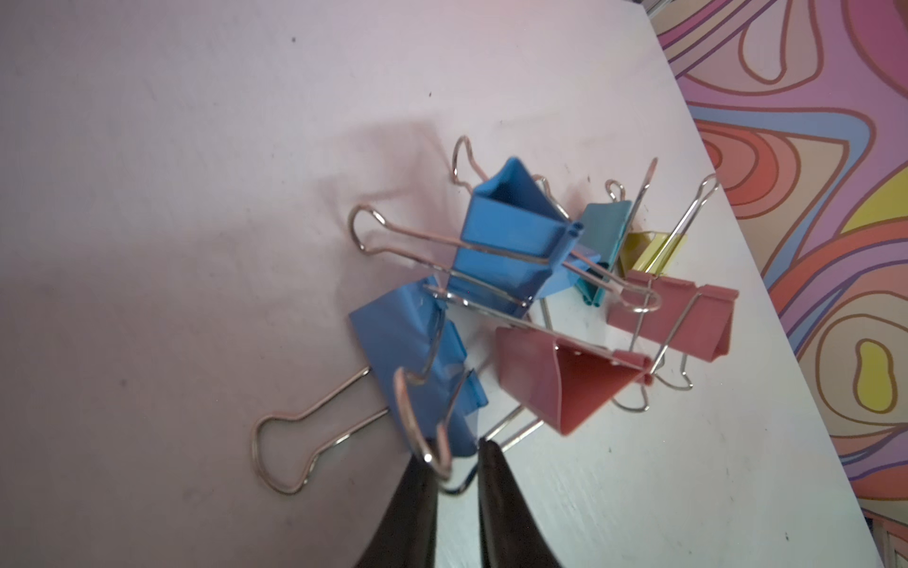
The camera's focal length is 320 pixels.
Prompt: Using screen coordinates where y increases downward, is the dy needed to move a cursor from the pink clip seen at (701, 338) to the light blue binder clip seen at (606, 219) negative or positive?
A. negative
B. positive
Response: A.

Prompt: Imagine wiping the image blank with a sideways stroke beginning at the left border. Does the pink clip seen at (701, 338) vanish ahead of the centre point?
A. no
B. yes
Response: A.

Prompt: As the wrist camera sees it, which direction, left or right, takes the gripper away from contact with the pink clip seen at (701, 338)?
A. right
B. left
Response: B.

